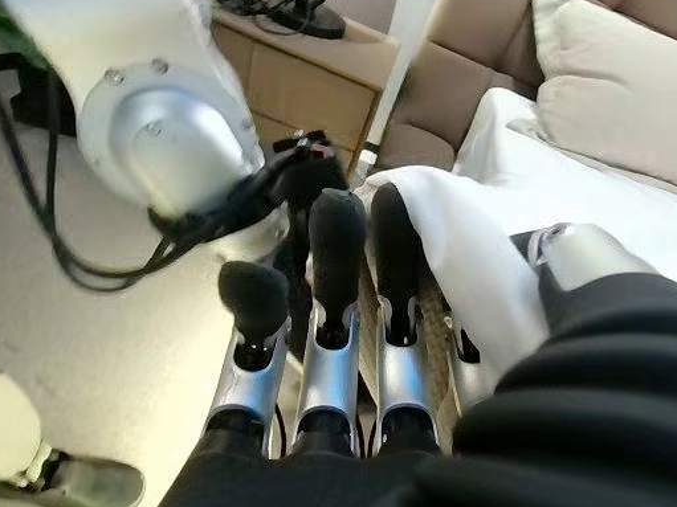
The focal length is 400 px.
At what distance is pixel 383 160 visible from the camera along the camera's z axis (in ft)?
2.88

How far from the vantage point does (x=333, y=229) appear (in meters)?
0.08

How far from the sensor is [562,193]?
58.8 centimetres

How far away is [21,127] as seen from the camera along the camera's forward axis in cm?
84.5

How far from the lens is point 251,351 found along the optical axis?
9.5cm

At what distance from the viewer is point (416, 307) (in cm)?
10.1

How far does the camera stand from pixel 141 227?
74.3 centimetres

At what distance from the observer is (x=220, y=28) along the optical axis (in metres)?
0.78

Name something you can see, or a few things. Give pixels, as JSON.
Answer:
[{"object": "pillow", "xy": [663, 89]}, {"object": "white cloth", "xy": [476, 249]}, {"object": "nightstand", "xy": [296, 56]}]

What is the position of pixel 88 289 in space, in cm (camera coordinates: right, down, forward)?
(-38.3, 5.5, 63.9)

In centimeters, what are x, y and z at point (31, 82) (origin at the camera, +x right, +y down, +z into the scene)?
(-62.7, -35.0, 84.4)
